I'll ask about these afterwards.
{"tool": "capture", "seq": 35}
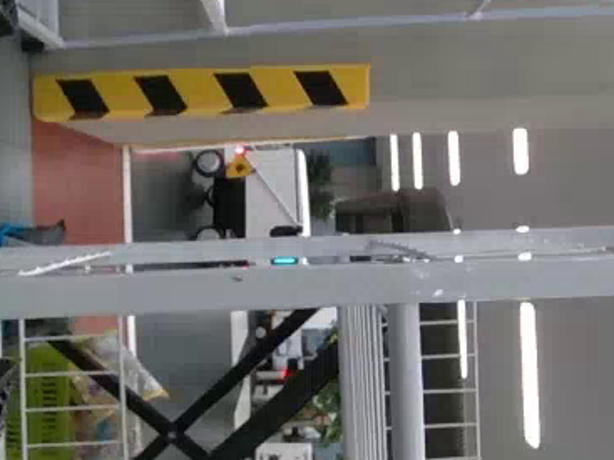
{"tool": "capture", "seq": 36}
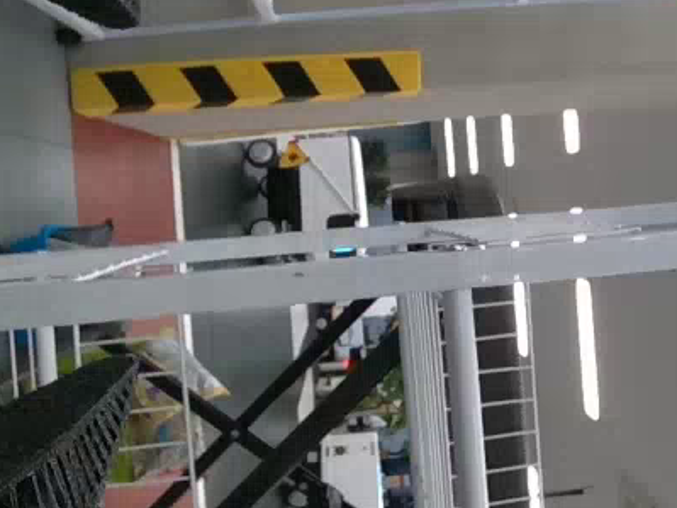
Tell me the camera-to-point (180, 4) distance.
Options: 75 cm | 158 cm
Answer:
158 cm
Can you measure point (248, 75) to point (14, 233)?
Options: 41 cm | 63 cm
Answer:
63 cm
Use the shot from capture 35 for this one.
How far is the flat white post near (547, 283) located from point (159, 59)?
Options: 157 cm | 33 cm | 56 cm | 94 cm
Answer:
157 cm
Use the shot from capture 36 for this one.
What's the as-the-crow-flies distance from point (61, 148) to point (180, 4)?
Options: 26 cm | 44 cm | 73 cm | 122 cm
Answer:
44 cm
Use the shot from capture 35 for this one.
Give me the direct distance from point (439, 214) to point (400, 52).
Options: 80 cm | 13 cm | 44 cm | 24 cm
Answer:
80 cm
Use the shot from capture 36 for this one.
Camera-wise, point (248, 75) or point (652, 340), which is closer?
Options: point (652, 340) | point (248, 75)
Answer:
point (248, 75)
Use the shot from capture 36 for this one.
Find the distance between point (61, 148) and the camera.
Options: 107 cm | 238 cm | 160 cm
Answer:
160 cm
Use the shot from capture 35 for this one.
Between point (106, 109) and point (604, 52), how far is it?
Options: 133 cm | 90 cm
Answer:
133 cm
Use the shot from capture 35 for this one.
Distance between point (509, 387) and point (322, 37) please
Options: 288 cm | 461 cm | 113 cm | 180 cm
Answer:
461 cm
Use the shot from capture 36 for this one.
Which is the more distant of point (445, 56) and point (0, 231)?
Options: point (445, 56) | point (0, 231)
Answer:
point (445, 56)
